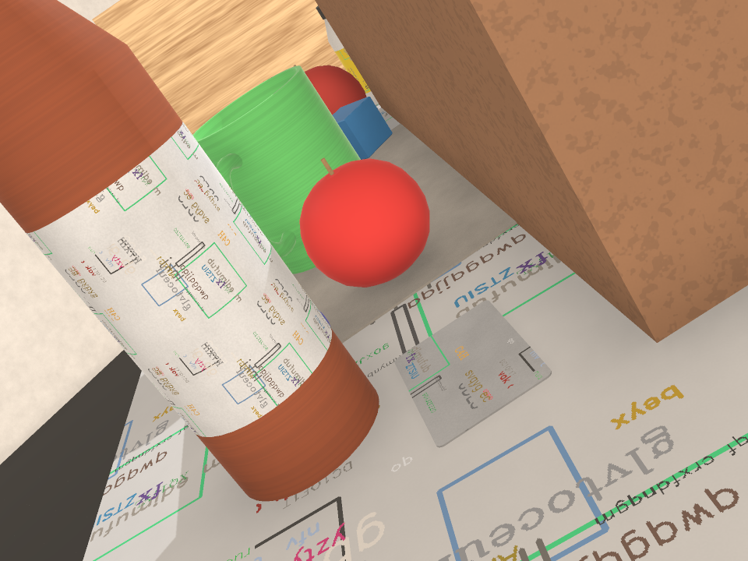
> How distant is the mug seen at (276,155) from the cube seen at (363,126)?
0.197 m.
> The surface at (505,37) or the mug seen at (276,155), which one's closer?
The surface at (505,37).
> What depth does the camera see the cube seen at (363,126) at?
0.744 m.
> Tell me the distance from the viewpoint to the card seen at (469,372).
0.377 m.
